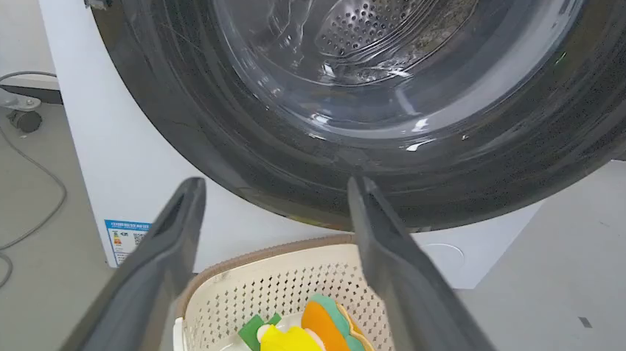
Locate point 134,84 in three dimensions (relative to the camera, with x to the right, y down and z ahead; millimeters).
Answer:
(-171, -87, 331)

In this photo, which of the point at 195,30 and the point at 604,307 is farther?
the point at 604,307

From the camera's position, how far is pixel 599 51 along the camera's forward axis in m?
0.341

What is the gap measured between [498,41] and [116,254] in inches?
22.82

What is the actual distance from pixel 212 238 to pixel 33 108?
67.6cm

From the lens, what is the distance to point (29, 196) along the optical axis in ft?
2.199

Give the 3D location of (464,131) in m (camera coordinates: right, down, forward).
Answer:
(0.168, -0.049, 0.413)

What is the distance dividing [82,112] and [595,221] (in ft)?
3.571

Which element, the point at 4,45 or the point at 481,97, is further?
the point at 4,45

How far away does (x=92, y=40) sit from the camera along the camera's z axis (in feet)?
1.074

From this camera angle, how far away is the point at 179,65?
1.081 feet

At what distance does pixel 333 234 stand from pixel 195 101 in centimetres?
27.1

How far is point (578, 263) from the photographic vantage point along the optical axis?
0.784m

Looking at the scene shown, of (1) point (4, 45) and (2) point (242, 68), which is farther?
(1) point (4, 45)

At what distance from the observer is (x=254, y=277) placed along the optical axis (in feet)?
1.584

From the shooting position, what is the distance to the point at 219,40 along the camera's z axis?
34.5 cm

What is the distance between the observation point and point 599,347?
2.088ft

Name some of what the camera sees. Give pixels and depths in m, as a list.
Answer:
- white washing machine (110,152): 0.412 m
- washing machine door (287,175): 0.408 m
